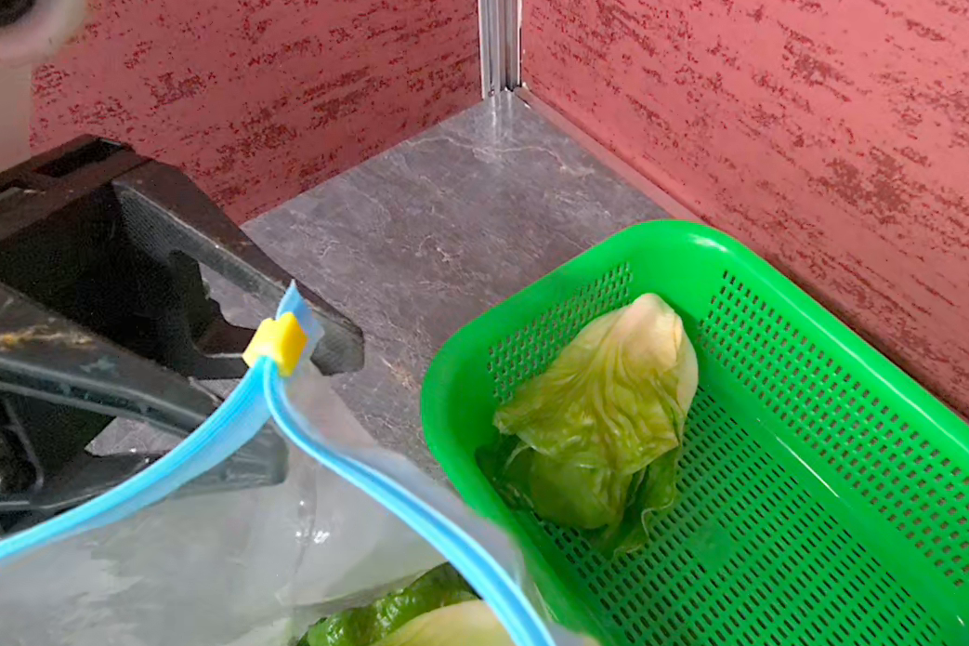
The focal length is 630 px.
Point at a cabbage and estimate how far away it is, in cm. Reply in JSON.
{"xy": [580, 463], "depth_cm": 34.5}
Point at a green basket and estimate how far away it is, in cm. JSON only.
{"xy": [870, 626], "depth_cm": 40.6}
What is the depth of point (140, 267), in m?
0.194
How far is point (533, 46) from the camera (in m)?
0.714
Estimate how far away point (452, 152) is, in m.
0.660
